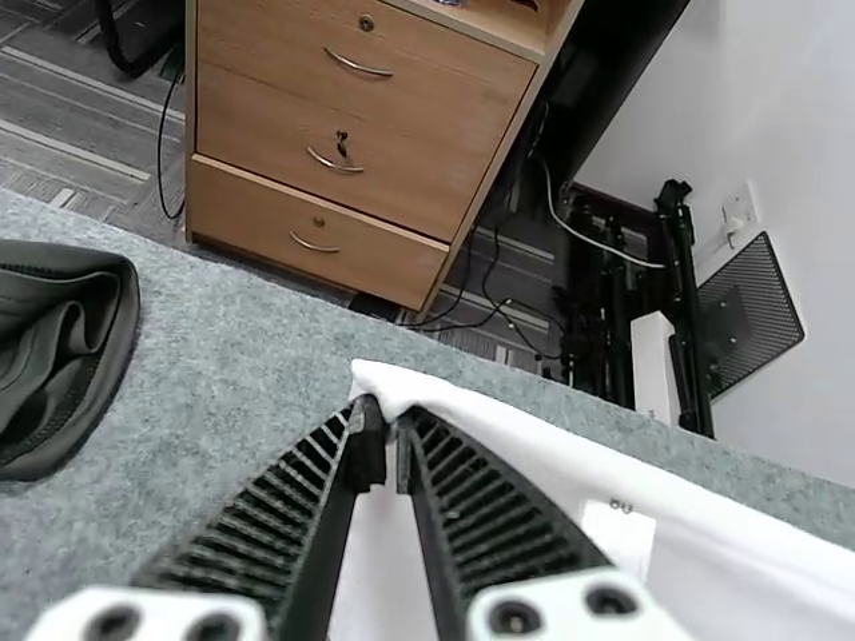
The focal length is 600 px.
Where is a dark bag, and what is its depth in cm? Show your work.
Pixel: (54, 347)
Edge pixels: (70, 246), (70, 460)
Apparent size = 460 − 246 = 214 px
True size ≈ 9.1 cm
Depth = focal length × true size / apparent size = 600 × 9.1 / 214 = 25.5 cm
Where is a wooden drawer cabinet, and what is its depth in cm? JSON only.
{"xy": [334, 134], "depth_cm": 96.3}
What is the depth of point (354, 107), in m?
0.925
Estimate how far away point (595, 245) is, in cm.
150.8
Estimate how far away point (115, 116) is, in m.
1.323
